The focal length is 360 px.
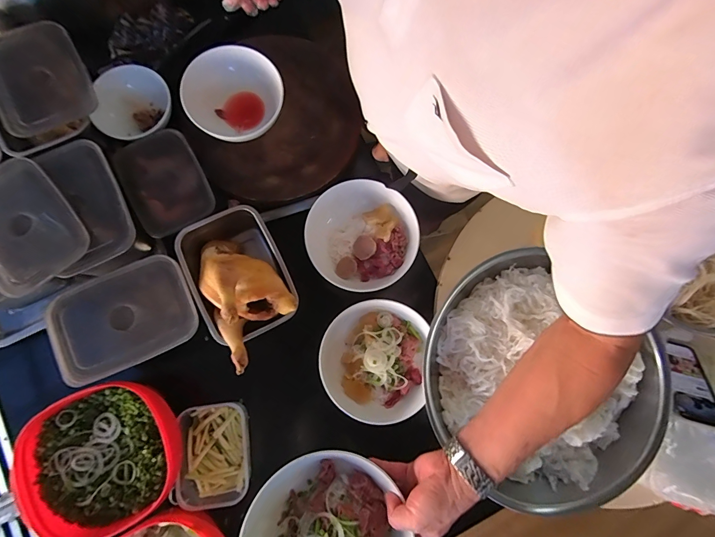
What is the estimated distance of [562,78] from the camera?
0.613ft

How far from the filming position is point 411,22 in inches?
9.92

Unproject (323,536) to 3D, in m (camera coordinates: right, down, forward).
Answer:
(-0.039, 0.310, 0.416)

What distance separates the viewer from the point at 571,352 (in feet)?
1.193

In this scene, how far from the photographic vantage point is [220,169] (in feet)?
2.155

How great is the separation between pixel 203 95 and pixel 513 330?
65.6cm

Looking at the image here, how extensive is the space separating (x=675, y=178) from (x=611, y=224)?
0.146 feet

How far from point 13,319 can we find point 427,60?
2.561ft

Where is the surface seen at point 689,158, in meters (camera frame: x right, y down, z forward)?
(0.153, -0.050, 0.165)

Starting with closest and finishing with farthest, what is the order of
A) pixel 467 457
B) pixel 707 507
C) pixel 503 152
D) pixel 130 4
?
pixel 503 152 → pixel 467 457 → pixel 707 507 → pixel 130 4

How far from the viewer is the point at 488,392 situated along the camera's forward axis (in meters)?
0.531

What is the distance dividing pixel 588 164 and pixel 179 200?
0.629 metres

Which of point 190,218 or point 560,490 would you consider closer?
point 560,490

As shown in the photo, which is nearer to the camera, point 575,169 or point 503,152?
point 575,169

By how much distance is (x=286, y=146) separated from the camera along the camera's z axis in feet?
2.230

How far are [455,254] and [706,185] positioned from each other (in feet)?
1.581

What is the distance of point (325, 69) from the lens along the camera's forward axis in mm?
721

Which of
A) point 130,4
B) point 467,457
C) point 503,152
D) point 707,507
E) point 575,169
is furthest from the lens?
point 130,4

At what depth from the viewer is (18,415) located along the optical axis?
0.626 metres

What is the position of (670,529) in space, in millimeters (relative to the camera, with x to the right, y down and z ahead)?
(1086, 904, 1249)

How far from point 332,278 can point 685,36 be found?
545 millimetres

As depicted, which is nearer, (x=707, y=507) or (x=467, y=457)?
(x=467, y=457)

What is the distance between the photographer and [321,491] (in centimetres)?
45.3
